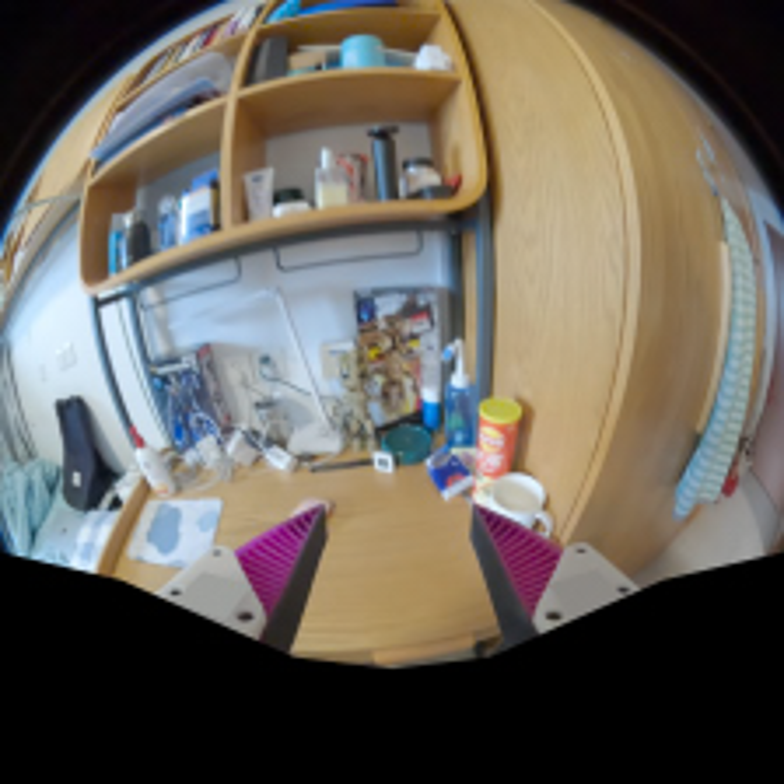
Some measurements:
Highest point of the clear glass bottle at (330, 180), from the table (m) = 0.657
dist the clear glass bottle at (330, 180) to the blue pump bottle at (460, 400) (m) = 0.525
